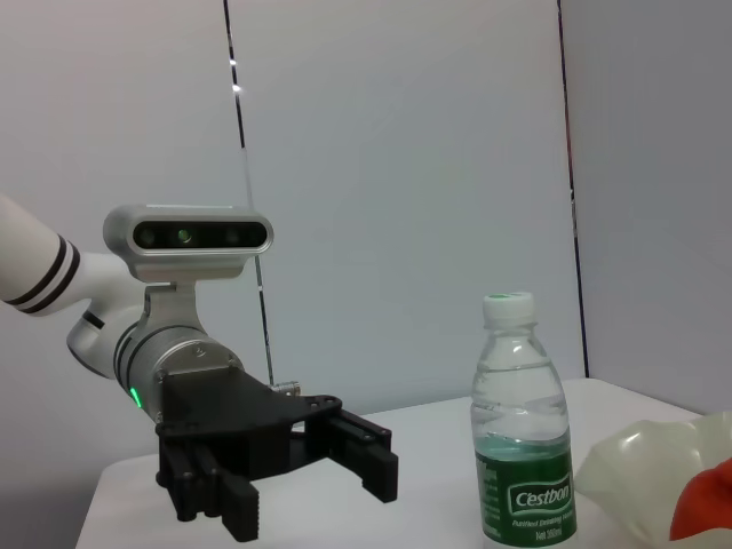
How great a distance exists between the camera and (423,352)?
86.7 cm

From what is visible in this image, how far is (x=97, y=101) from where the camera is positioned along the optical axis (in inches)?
29.71

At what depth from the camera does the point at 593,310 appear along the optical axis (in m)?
0.881

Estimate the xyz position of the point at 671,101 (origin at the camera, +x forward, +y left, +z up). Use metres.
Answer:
(0.698, -0.297, 0.175)

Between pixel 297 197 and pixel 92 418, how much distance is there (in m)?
0.338

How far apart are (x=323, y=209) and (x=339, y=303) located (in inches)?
4.52

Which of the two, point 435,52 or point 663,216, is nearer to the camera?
point 663,216

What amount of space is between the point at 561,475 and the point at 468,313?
459 mm

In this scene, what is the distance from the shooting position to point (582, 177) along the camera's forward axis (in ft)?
2.821

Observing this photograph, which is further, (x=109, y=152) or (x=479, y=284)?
(x=479, y=284)

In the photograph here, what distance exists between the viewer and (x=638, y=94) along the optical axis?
29.26 inches

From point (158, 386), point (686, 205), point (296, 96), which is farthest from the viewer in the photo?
point (296, 96)

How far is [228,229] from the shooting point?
400 mm

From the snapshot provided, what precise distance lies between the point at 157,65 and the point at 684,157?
22.06 inches

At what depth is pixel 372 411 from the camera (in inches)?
33.86

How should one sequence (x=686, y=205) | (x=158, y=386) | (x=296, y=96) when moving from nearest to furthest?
1. (x=158, y=386)
2. (x=686, y=205)
3. (x=296, y=96)

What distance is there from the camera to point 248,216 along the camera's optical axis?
406 millimetres

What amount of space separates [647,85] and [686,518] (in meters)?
0.475

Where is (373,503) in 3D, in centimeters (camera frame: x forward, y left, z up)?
(58.0, 0.0, -19.0)

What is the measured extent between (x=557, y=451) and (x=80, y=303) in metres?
0.556

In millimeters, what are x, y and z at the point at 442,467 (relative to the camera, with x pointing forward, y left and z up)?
(646, -63, -177)

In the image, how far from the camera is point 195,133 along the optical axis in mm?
780
